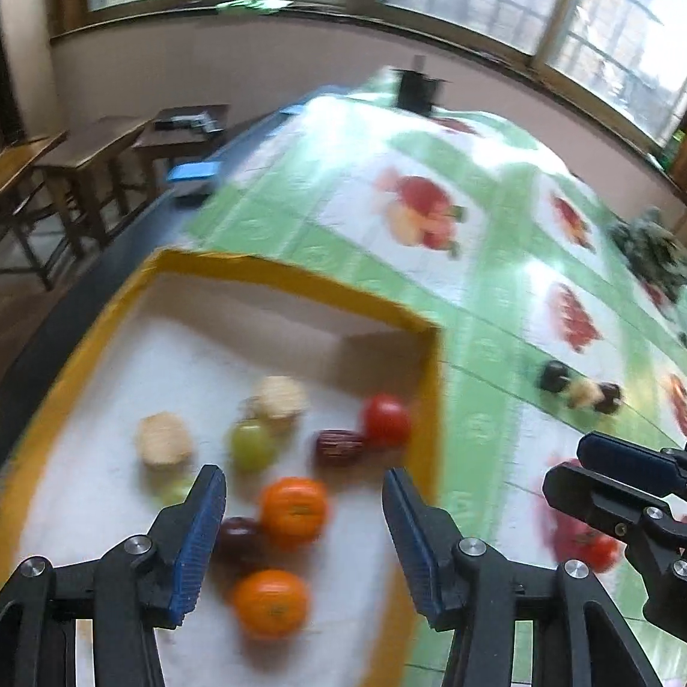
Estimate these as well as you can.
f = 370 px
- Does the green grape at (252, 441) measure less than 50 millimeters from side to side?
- yes
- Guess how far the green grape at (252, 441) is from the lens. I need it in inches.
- 7.2 inches
